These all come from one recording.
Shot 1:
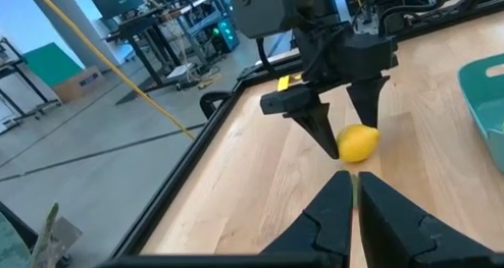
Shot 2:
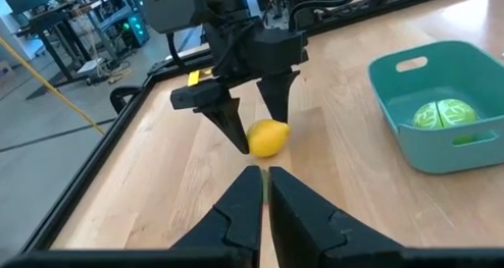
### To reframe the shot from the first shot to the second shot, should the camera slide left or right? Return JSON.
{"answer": "right"}

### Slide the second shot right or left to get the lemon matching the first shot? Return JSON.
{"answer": "right"}

